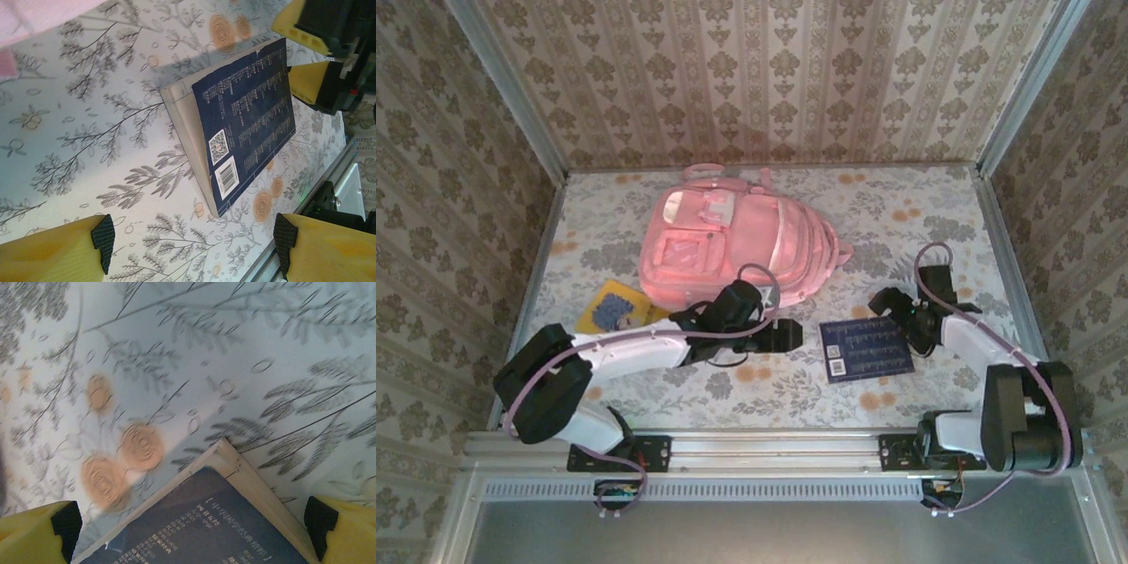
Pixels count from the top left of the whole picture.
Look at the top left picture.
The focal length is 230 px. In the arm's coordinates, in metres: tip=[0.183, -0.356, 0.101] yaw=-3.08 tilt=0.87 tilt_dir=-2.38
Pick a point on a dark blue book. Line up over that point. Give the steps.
Dark blue book: pixel (247, 117)
Going straight down, the gripper lands at: (110, 198)
Offset right in the picture ~ 0.132 m
Offset up in the picture ~ 0.067 m
Picture right, in the arm's axes = (cos(yaw), sin(yaw)) = (cos(-3.08), sin(-3.08)) = (-0.998, -0.062)
Picture up, in the arm's axes = (-sin(yaw), cos(yaw)) = (0.062, -0.998)
Move = offset right * picture right + offset up * picture up = 0.132 * (-0.998, -0.062) + 0.067 * (0.062, -0.998) = (-0.128, -0.075) m
Goal = tip + move = (0.183, -0.356) + (-0.128, -0.075) = (0.055, -0.431) m
Length of the move = sqrt((-0.128)**2 + (-0.075)**2) = 0.148 m
Lined up already (within 0.02 m)? 0.148 >= 0.02, so no
